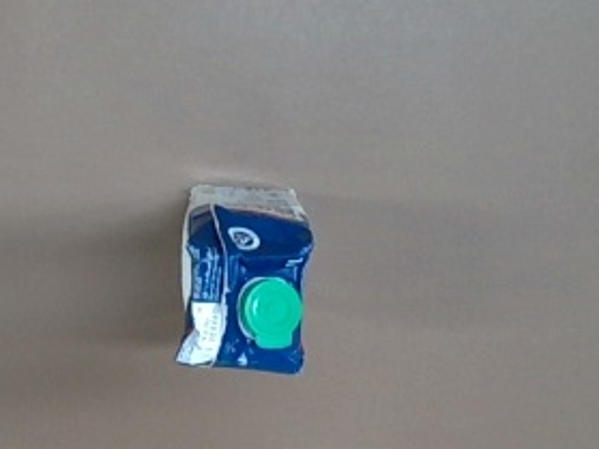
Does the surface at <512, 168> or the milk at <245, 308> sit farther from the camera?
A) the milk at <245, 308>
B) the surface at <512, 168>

B

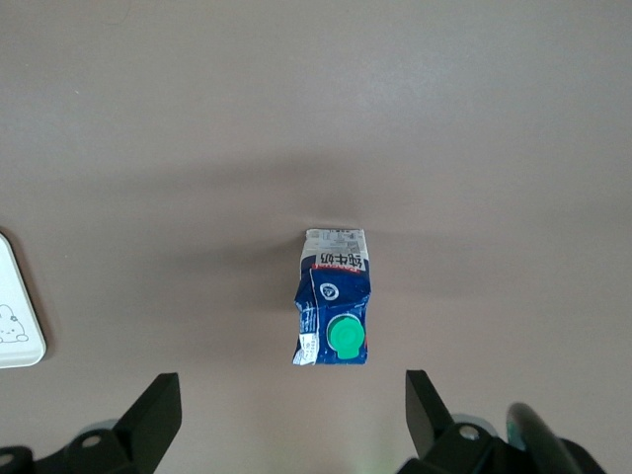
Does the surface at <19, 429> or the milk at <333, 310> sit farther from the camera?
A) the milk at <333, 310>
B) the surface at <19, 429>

B

